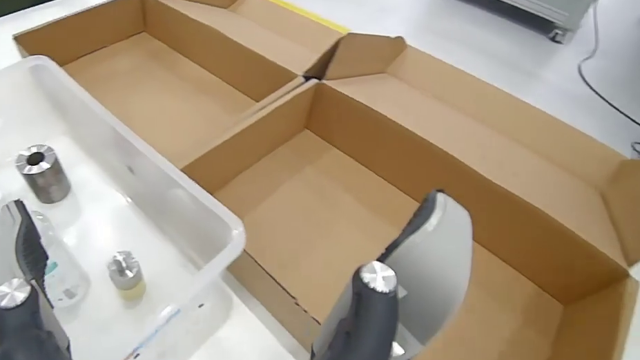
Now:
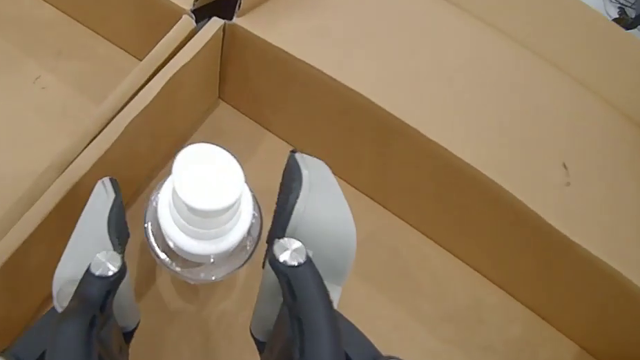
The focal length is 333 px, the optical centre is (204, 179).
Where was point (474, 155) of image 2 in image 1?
[442, 148]
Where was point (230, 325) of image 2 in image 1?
[303, 232]
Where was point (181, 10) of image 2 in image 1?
[295, 75]
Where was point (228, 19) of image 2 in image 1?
[320, 80]
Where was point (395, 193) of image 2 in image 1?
[404, 180]
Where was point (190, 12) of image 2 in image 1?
[301, 75]
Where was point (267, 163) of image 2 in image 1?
[329, 162]
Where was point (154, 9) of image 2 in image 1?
[282, 75]
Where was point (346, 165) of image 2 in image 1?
[376, 165]
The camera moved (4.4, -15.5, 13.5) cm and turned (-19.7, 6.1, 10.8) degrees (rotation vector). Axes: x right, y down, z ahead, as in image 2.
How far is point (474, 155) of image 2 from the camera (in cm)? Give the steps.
Same point in image 1: (442, 148)
Lens distortion: too large to triangulate
Depth ≈ 14.8 cm
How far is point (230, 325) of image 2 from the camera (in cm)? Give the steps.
Same point in image 1: (303, 232)
Lens distortion: small
Without the rotation = (303, 232) rotated by (19.7, -6.1, -10.8) degrees = (264, 101)
Parallax in y = 101 - 325 = -224 px
Pixels from centre = 101 - 179 = -78 px
Depth = (focal length × move down - pixels from centre × move ahead) / parallax = (333 × (-15.5) - (-78) × 13.5) / (-224) = (-5161.5 - (-1053)) / (-224) = -4108.5 / (-224) = 18.3 cm
